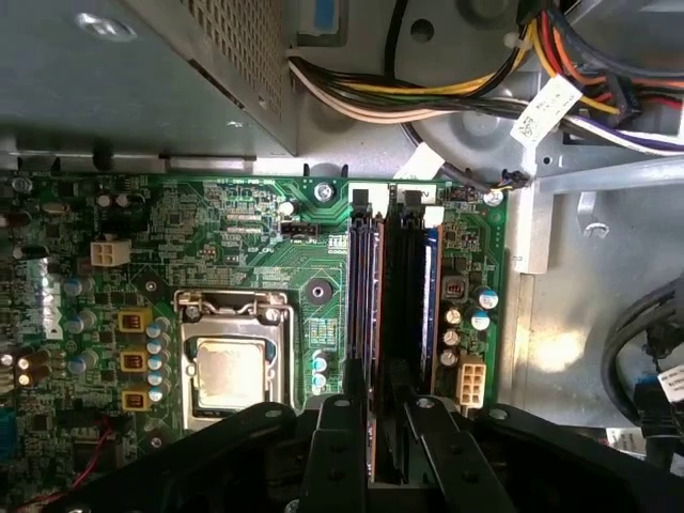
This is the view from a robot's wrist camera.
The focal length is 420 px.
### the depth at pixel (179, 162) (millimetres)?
186 mm

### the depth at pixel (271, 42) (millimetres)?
130 mm

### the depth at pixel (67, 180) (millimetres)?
183 mm

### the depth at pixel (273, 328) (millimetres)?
185 mm

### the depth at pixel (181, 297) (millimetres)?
183 mm

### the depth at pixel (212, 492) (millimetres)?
87 mm

